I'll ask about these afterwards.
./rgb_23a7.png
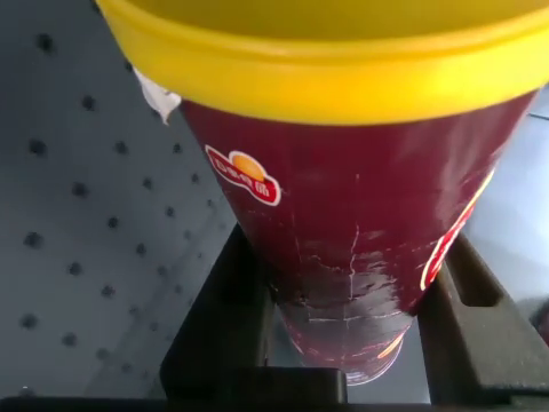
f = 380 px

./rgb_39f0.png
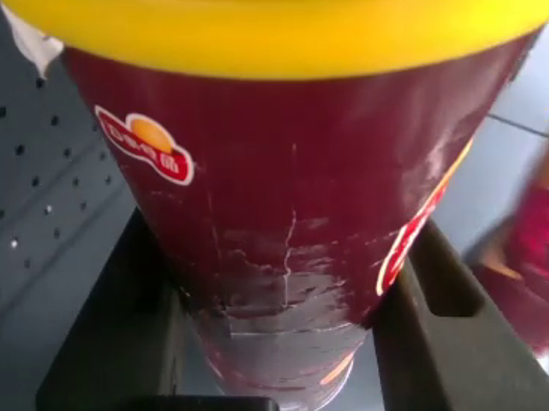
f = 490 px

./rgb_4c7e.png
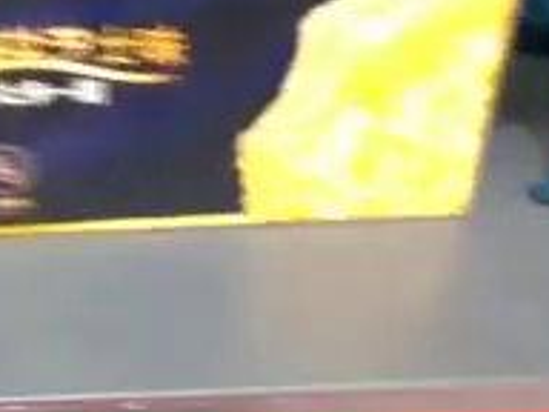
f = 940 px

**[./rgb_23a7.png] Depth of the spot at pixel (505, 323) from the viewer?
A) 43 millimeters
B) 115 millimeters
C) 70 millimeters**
C

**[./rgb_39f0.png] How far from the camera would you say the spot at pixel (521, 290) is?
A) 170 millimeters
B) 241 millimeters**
B

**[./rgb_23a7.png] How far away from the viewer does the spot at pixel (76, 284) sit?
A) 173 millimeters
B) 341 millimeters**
A

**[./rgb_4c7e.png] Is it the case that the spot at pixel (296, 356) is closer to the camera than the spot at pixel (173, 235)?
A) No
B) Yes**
B

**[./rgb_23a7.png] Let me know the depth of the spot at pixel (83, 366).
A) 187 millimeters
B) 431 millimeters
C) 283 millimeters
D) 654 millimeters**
A

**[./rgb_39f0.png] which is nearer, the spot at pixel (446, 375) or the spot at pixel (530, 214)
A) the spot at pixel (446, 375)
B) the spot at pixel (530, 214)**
A

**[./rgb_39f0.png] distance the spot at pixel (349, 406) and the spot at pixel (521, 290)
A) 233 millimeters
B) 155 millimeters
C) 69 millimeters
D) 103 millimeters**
D

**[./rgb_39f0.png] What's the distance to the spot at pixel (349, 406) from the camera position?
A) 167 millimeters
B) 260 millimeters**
B

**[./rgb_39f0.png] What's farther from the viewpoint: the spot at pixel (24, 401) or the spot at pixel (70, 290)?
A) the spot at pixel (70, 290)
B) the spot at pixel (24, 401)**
A

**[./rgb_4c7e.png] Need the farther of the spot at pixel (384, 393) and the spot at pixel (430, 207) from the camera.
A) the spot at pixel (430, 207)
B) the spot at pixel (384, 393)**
A

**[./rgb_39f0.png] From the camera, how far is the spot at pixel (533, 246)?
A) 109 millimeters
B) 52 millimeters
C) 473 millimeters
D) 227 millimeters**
D

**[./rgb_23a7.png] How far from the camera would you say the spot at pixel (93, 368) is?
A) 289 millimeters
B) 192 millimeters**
B

